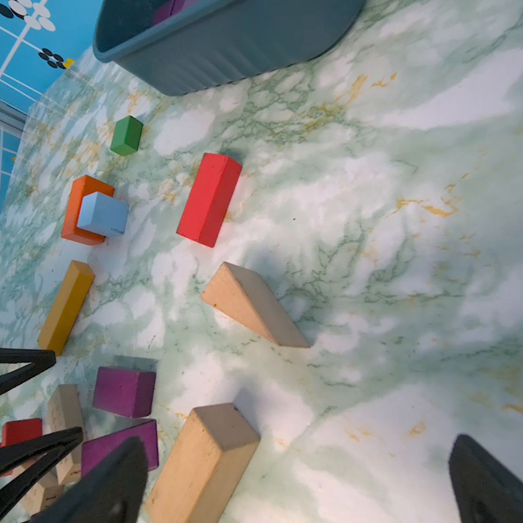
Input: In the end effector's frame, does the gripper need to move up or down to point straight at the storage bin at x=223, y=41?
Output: up
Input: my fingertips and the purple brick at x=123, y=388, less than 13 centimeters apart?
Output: Nope.
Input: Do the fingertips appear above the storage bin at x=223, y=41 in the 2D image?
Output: Nope.
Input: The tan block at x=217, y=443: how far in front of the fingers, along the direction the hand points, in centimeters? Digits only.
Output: 3.8
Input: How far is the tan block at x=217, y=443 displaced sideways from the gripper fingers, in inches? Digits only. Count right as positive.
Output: -1.4
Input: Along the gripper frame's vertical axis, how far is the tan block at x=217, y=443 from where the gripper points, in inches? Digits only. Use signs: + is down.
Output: 1.8
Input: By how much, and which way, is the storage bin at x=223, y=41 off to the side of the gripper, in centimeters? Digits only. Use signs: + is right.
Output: -4.5
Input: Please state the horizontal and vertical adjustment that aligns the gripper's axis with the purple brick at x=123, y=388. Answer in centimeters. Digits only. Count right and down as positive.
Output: -12.0, 8.0
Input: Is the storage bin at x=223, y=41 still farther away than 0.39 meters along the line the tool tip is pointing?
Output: Nope.
